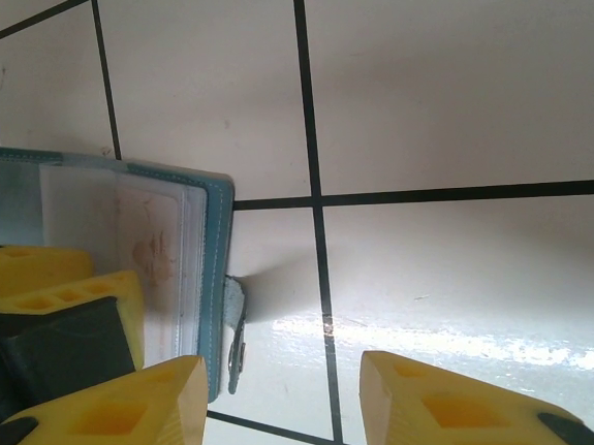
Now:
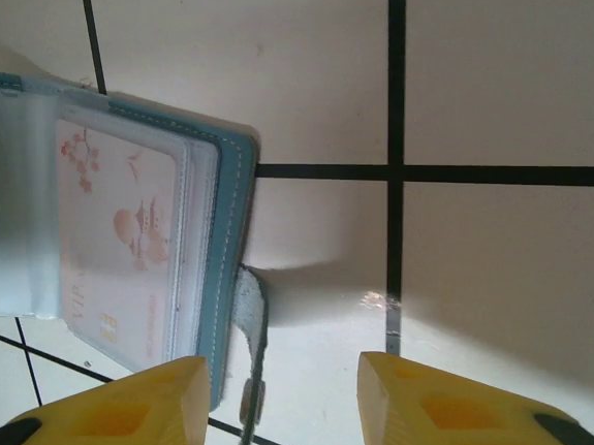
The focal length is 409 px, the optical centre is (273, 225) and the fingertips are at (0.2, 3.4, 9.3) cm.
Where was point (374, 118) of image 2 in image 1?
[301, 166]
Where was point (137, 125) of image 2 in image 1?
[148, 180]
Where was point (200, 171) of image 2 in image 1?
[194, 208]
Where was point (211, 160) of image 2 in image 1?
[201, 199]
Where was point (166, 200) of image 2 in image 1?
[171, 231]
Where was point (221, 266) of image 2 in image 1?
[212, 277]
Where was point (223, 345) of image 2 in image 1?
[218, 342]
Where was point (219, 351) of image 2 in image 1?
[214, 346]
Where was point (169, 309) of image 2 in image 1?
[176, 316]
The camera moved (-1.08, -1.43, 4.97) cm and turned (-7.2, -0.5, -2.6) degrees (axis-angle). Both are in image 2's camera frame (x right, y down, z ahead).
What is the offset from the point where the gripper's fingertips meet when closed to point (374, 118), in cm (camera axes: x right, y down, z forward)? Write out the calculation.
Same point in image 1: (301, 166)
Lens distortion: small
Corrected for the turn = (301, 166) rotated by (7.2, 0.5, 2.6) degrees = (309, 114)
Parallax in x = 309 − 374 = -65 px
Pixels from centre = 309 − 273 = 36 px
Depth = (focal length × move right − pixels from centre × move ahead) ÷ parallax = (409 × (-1.08) − 36 × 4.97) ÷ (-65) = (-441.72 − 178.92) ÷ (-65) = -620.64 ÷ (-65) = 9.5 cm
Right of the camera = (x − centre x) × depth ÷ focal length = (374 − 273) × 9.5 ÷ 409 = 2.3 cm
Down from the camera = (y − centre y) × depth ÷ focal length = (118 − 225) × 9.5 ÷ 409 = -2.5 cm
Offset = (right, down, depth) − fingertips = (2.3, -2.5, 9.5) − (0.2, 3.4, 9.3) = (2.1, -5.9, 0.2) cm
Between the fingers? no
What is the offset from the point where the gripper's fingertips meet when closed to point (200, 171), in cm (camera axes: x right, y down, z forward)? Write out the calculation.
Same point in image 1: (194, 208)
Lens distortion: small
Corrected for the turn = (194, 208) rotated by (7.2, 0.5, 2.6) degrees = (199, 153)
Parallax in y = 153 − 171 = -18 px
Pixels from centre = 153 − 225 = -72 px
Depth = (focal length × move down − pixels from centre × move ahead) ÷ parallax = (409 × (-1.43) − (-72) × 4.97) ÷ (-18) = (-584.87 − (-357.84)) ÷ (-18) = -227.03 ÷ (-18) = 12.6 cm
Right of the camera = (x − centre x) × depth ÷ focal length = (200 − 273) × 12.6 ÷ 409 = -2.2 cm
Down from the camera = (y − centre y) × depth ÷ focal length = (171 − 225) × 12.6 ÷ 409 = -1.7 cm
Offset = (right, down, depth) − fingertips = (-2.2, -1.7, 12.6) − (0.2, 3.4, 9.3) = (-2.4, -5.1, 3.3) cm
Between the fingers? no
